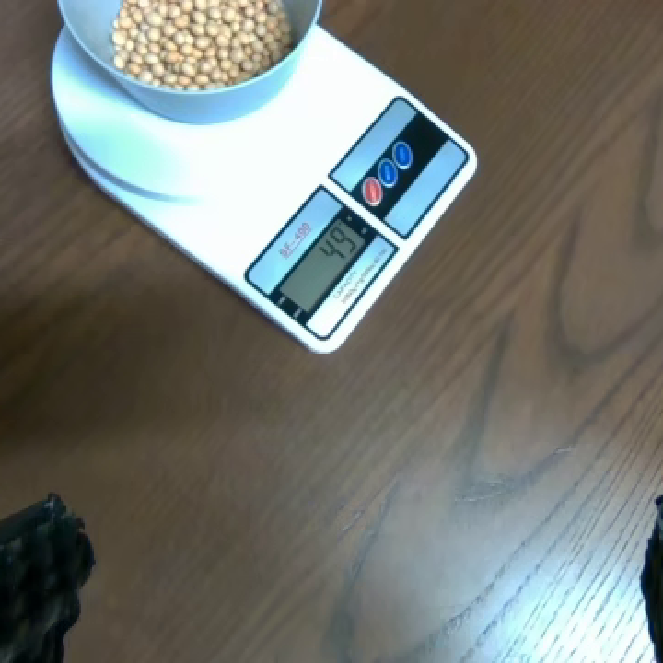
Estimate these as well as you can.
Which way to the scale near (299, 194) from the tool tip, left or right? Left.
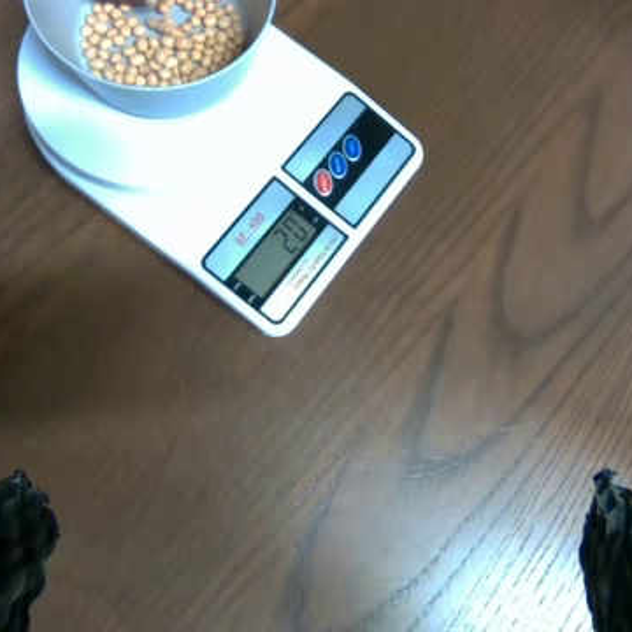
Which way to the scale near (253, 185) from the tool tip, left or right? Left.
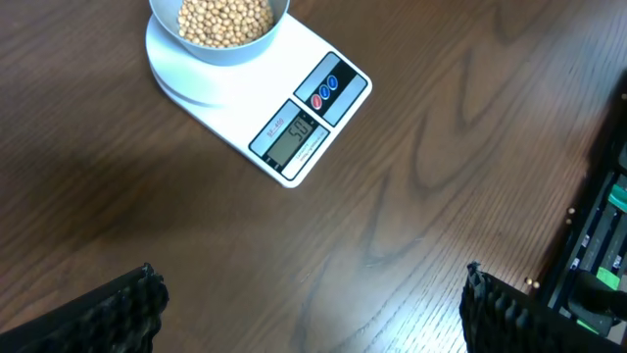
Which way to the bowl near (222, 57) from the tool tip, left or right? Left.
